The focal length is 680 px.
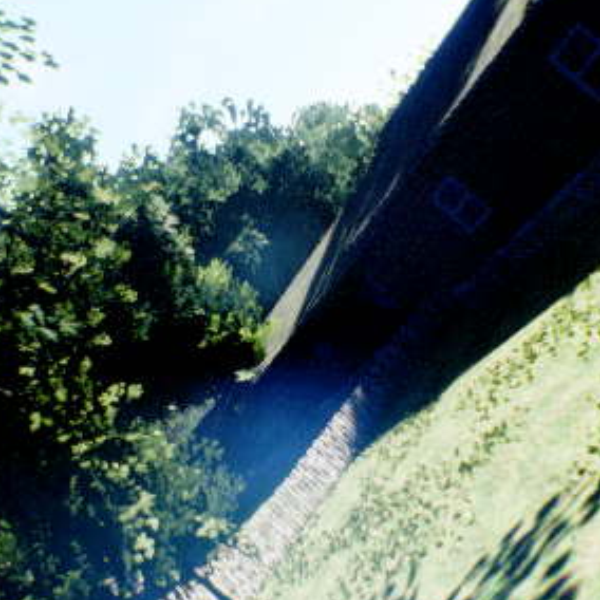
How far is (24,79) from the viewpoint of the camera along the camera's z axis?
15.5 meters

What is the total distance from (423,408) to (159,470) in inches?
319

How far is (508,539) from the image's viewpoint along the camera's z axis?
7940mm

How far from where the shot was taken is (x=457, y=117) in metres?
18.6

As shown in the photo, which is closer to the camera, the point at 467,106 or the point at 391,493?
the point at 391,493

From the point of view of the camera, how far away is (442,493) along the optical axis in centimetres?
1093

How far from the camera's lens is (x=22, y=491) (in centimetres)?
1080

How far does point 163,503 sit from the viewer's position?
1208 cm

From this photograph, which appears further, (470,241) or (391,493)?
(470,241)

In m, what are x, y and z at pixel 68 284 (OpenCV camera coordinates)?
(-10.92, -0.63, 31.37)

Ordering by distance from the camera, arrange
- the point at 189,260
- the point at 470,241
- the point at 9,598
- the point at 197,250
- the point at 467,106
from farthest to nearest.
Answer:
the point at 197,250, the point at 189,260, the point at 9,598, the point at 470,241, the point at 467,106

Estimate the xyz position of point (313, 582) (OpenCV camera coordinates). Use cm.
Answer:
(26, 583, 1354)

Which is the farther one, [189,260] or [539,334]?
[189,260]

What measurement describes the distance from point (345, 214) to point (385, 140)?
9022mm

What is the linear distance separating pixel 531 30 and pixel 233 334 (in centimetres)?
2340

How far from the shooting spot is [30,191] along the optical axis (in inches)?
1240

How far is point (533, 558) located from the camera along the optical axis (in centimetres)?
697

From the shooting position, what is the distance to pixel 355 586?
1101cm

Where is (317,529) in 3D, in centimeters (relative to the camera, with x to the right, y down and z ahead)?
(43, 603, 1730)

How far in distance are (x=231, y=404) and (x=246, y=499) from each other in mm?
7080

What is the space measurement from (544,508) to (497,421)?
3798mm

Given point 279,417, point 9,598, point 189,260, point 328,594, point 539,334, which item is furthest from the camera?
point 189,260

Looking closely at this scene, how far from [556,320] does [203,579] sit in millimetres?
8339
